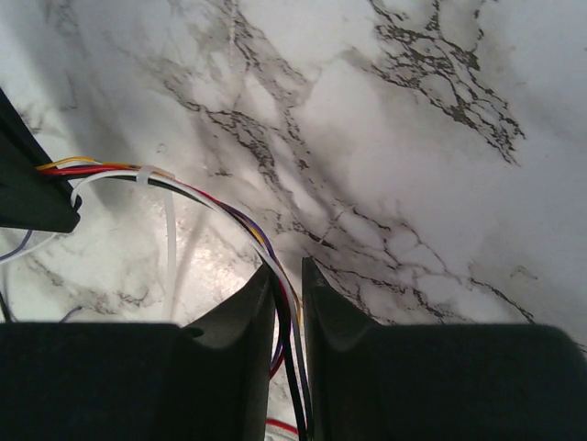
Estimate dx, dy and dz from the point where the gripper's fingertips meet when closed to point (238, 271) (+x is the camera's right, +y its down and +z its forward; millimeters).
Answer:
(-21, 5, 17)

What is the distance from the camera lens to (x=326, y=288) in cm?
10.6

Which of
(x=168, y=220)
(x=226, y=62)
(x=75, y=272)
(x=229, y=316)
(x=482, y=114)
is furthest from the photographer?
(x=75, y=272)

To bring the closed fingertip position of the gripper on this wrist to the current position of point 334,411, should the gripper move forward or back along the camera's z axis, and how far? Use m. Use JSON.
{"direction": "back", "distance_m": 0.086}

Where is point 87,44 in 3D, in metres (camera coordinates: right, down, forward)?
(-0.097, -0.083, 0.166)

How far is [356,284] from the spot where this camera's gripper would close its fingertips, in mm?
33

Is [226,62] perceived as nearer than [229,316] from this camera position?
No

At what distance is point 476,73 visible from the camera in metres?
0.127

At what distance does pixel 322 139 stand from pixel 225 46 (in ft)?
0.186

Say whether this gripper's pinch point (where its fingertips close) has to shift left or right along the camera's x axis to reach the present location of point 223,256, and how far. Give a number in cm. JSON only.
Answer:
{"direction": "left", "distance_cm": 2.8}

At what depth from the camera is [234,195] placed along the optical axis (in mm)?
160

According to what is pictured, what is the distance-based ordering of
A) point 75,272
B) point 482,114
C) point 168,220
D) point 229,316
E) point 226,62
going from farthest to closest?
point 75,272
point 168,220
point 226,62
point 482,114
point 229,316

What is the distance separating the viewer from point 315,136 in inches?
5.74

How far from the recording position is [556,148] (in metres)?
0.124

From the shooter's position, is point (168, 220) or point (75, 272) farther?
point (75, 272)

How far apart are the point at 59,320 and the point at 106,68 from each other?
0.460ft

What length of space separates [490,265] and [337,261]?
0.059 meters

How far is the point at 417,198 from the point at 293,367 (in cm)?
9.1

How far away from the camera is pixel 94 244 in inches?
7.33

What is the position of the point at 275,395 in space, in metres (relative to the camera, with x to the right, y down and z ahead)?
(-0.010, 0.083, 0.173)

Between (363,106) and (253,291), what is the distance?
0.273ft

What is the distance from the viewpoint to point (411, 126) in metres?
0.136

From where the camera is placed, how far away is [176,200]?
0.553 ft

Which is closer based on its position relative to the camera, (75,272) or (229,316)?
(229,316)

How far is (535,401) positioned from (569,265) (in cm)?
12.9

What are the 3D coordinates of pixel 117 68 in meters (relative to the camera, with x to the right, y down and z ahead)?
(-0.082, -0.071, 0.164)

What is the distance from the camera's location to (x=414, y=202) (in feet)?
0.461
